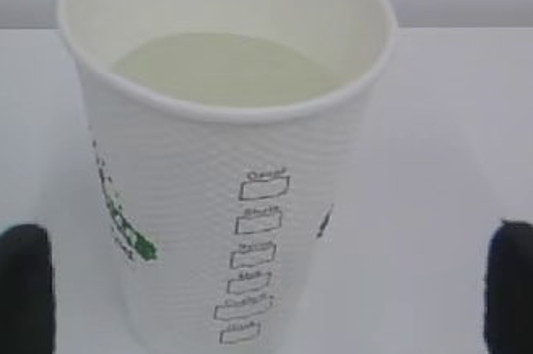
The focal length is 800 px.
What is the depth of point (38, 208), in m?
0.30
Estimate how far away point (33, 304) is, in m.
0.11
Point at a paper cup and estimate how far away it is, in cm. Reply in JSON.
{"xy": [229, 181], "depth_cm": 17.7}
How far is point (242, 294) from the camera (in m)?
0.21
